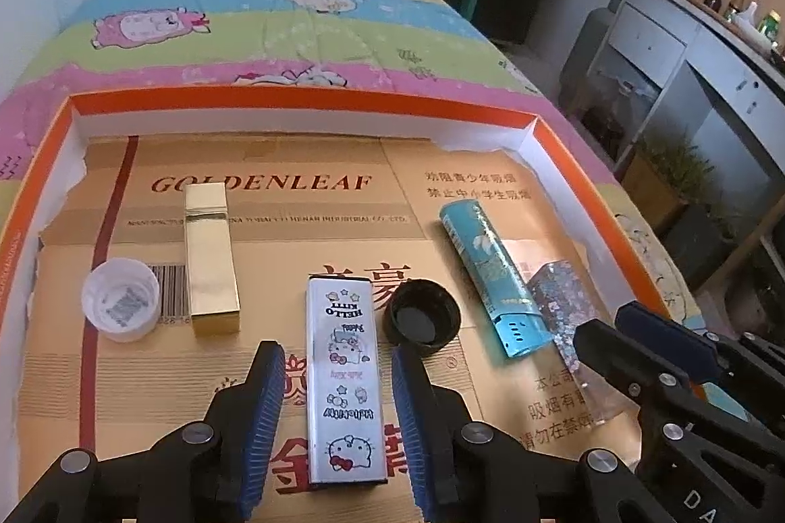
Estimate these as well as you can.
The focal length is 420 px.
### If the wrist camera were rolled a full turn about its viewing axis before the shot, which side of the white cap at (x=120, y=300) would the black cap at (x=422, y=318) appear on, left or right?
Right

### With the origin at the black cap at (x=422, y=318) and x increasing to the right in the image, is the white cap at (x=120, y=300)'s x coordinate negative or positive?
Negative

